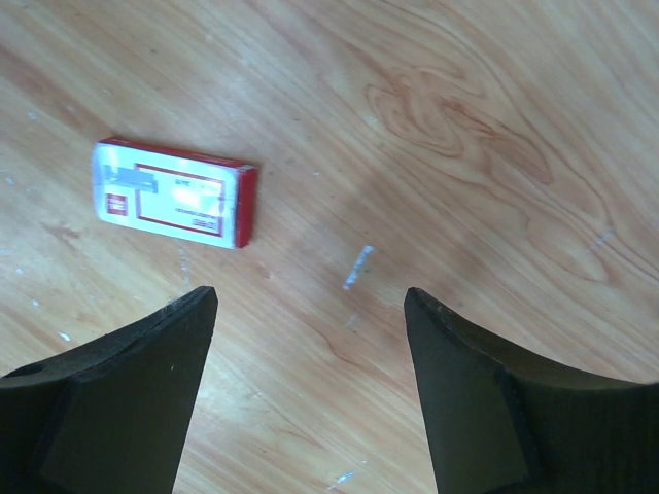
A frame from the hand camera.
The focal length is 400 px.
- Does a 20 millimetres opening suffice to grasp the box located at (x=166, y=190) across its width? Write 1 for yes and 0 for no.
- 0
- How long does the box located at (x=166, y=190) measure from end to end? Tell me briefly.
- Roughly 75 millimetres.
- Where along the depth axis is the red label located at (x=117, y=203), counting from the camera? Tell me briefly.
- About 185 millimetres from the camera.
- What's the distance from my viewpoint to the box located at (x=166, y=190)? Tell me briefly.
- Close to 178 millimetres.
